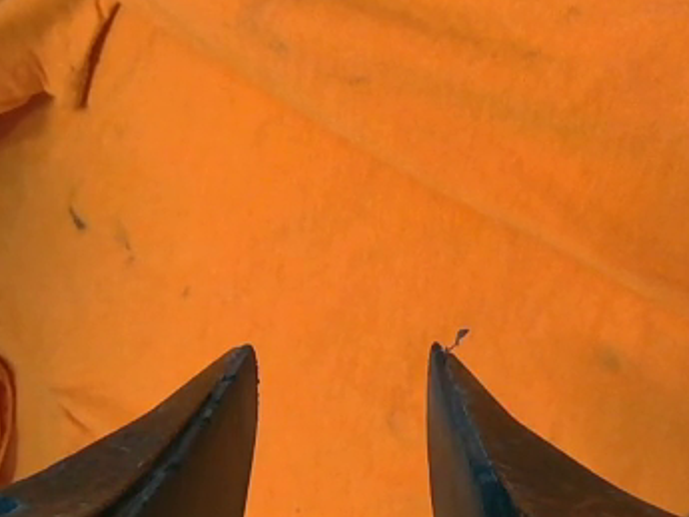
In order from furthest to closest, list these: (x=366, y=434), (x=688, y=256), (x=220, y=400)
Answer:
(x=366, y=434) > (x=688, y=256) > (x=220, y=400)

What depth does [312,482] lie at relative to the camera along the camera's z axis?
0.947ft

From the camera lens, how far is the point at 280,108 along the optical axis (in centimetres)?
26.8

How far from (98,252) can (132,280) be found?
24 mm

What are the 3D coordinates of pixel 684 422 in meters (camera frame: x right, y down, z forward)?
(0.088, 0.043, 0.201)

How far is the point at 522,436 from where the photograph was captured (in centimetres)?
10.0

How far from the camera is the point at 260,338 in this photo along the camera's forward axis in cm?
29.3

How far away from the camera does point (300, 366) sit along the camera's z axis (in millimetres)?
283

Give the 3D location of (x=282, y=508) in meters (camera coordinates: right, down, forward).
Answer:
(-0.024, 0.096, 0.300)

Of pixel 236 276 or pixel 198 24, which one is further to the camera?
pixel 236 276

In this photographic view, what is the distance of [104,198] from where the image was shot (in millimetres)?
338

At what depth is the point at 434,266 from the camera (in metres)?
0.241

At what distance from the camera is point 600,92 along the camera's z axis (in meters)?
0.198

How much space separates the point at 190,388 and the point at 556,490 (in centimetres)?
6.0

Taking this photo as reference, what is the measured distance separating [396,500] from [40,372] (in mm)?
213

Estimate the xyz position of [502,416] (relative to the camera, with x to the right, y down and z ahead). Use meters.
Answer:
(0.022, 0.022, 0.107)

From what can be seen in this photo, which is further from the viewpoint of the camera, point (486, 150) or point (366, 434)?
point (366, 434)

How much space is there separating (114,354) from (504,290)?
7.73 inches

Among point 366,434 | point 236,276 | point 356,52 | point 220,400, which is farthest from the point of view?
point 236,276

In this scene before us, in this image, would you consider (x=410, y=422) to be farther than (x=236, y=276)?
No

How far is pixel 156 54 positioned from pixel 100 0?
3.4 centimetres

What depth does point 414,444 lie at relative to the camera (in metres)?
0.257
